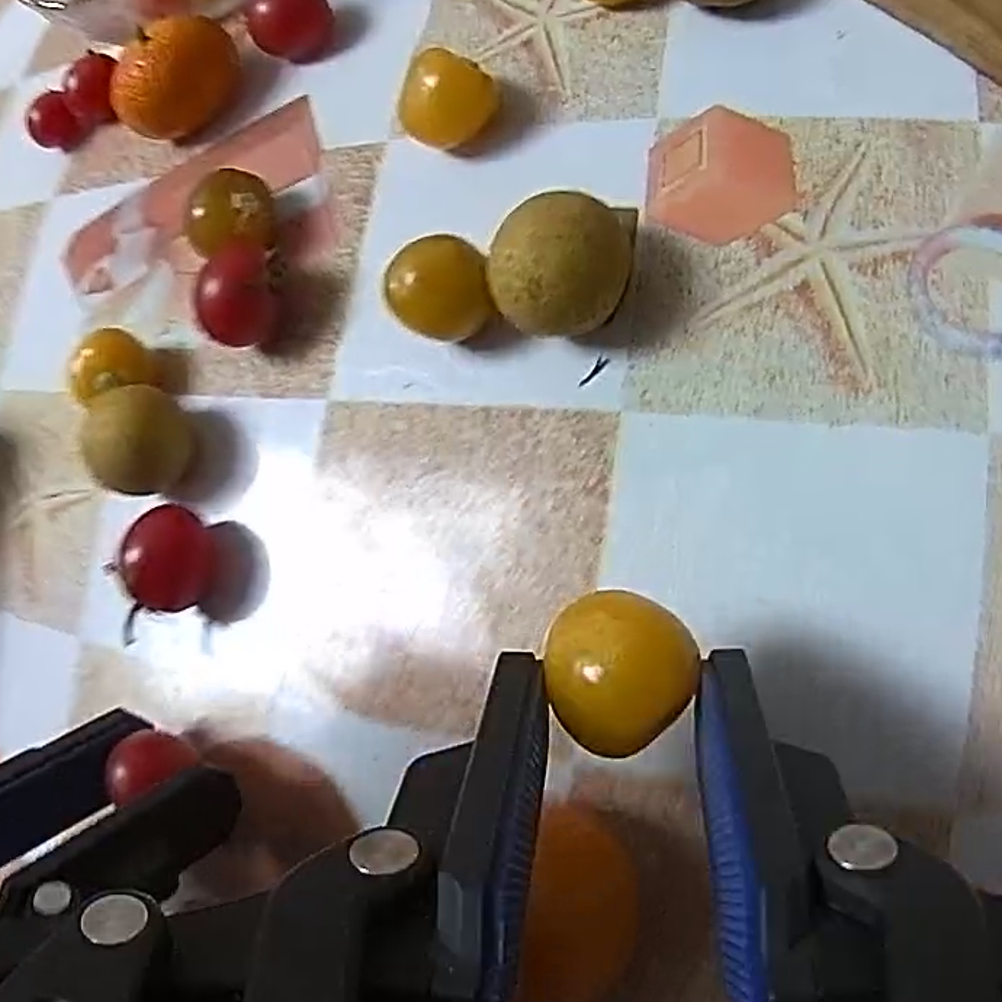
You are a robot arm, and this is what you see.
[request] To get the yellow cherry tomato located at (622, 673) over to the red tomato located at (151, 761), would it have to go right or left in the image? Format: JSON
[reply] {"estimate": "left"}
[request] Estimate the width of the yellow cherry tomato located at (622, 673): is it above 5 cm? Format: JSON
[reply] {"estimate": false}
